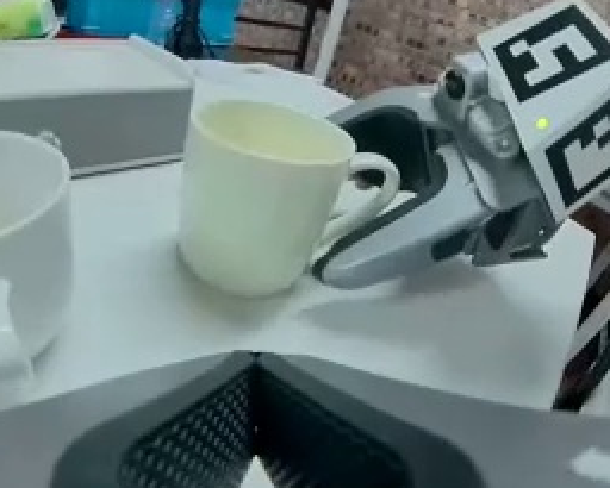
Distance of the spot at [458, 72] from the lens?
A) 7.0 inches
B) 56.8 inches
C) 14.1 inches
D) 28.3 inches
A
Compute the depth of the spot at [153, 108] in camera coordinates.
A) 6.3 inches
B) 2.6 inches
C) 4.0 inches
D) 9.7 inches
D
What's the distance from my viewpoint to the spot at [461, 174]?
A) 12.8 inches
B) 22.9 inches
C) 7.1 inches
C
